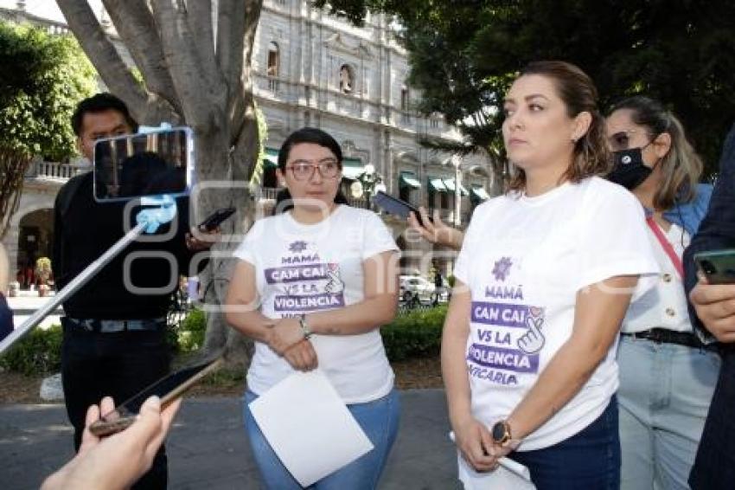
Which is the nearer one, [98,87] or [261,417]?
[261,417]

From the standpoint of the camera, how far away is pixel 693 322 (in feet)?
5.04

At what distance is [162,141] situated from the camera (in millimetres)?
1725

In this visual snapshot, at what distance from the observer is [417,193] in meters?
43.3

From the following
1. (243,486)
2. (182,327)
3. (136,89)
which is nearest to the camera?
(243,486)

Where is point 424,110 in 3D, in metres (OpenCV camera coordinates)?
(1.77, -4.20, 21.36)

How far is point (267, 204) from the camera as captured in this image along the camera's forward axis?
3388 centimetres

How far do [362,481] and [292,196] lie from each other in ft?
3.81

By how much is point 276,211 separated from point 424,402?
4.76 metres

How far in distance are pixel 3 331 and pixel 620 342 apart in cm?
212

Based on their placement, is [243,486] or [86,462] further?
[243,486]

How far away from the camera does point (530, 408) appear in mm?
1831

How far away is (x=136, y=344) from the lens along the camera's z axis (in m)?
3.07

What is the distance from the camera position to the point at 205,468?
4805 millimetres

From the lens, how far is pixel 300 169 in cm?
275

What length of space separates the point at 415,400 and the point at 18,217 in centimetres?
2738

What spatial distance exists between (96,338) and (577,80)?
226 centimetres

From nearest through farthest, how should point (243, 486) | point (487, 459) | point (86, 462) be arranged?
point (86, 462), point (487, 459), point (243, 486)

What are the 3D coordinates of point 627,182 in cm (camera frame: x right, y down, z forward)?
(102, -25, 269)

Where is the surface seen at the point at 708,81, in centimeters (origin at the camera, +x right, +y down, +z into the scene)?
(380, -181, 761)

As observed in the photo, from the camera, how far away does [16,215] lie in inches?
1160

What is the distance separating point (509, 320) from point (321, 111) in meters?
36.2

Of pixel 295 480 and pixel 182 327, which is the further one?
pixel 182 327
